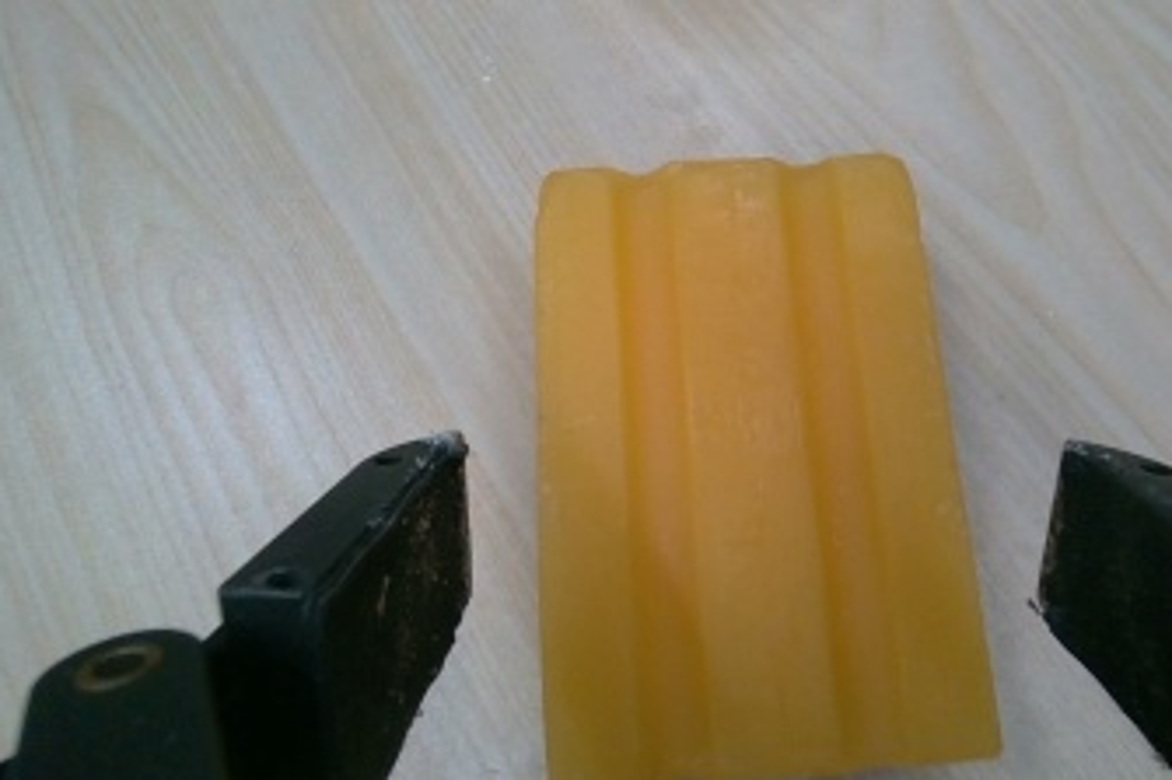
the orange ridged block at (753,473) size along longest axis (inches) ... 4.1
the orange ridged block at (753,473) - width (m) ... 0.069
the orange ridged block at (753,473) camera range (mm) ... 126
